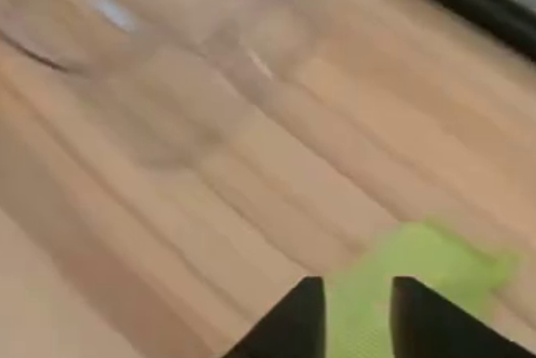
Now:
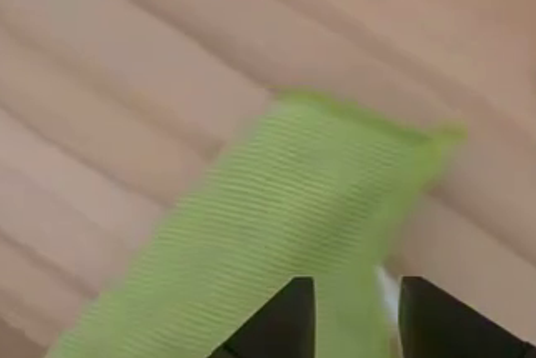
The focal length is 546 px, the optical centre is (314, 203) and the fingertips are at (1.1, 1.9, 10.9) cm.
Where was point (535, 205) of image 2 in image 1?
out of view
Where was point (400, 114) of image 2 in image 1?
[479, 242]
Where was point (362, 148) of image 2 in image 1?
[453, 258]
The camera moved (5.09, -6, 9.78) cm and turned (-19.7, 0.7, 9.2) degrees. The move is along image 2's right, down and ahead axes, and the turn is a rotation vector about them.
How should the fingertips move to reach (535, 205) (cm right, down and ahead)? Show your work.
In image 1: out of view, so can't triangulate
Estimated depth ≈ 17.8 cm
Right of the camera = (x - centre x) · depth / focal length = (535 - 314) · 17.8 / 546 = 7.2 cm
Down from the camera = (y - centre y) · depth / focal length = (205 - 203) · 17.8 / 546 = 0.1 cm
From the fingertips = (right, down, depth) - fingertips = (7.2, 0.1, 17.8) - (1.1, 1.9, 10.9) = (6.1, -1.8, 6.9) cm
Would the fingertips close on that exact spot? no
